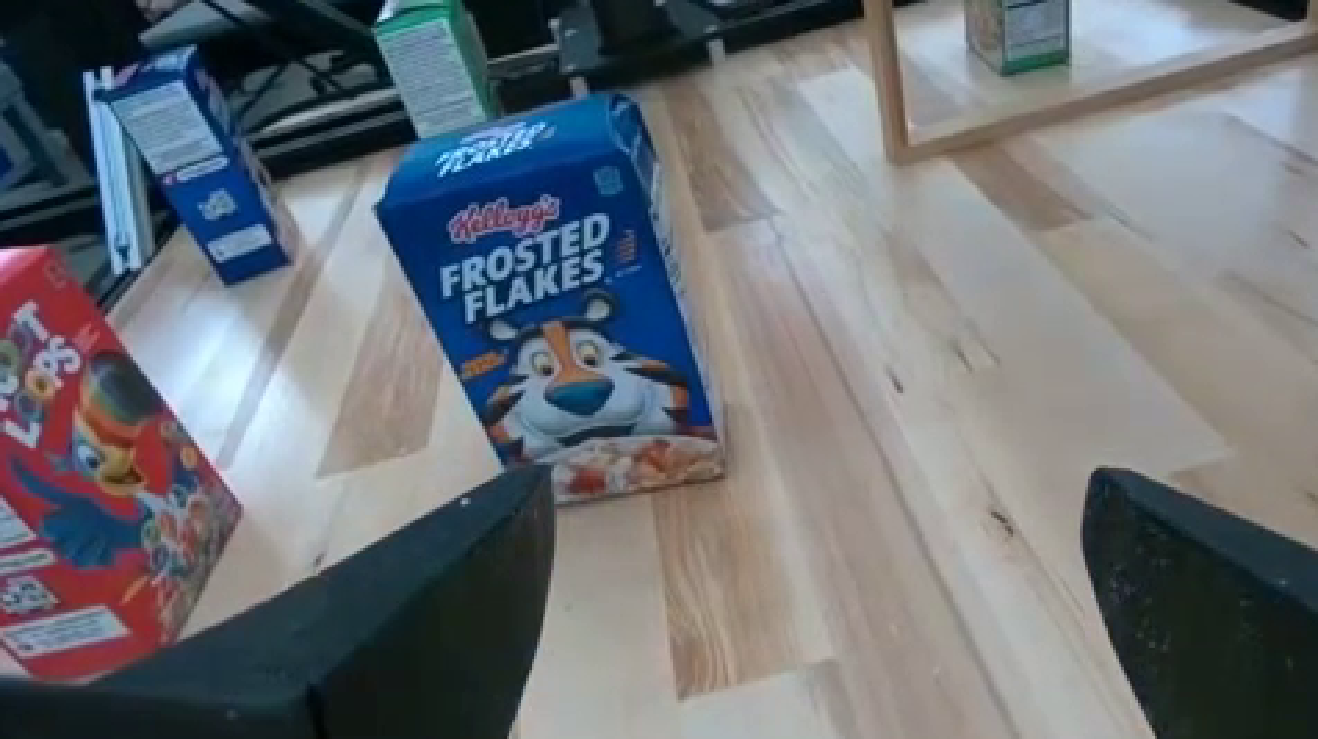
Prompt: will need to grip the blue cereal box at <524, 222>, how wide is it
Options: 0.076m | 0.112m
Response: 0.076m

Prompt: So how long's the blue cereal box at <524, 222>?
Options: 0.249m | 0.127m | 0.033m | 0.065m
Response: 0.127m

Prompt: How far into the scene is the blue cereal box at <524, 222>, counting from the camera?
Options: 0.253m | 0.177m | 0.521m | 0.363m
Response: 0.253m

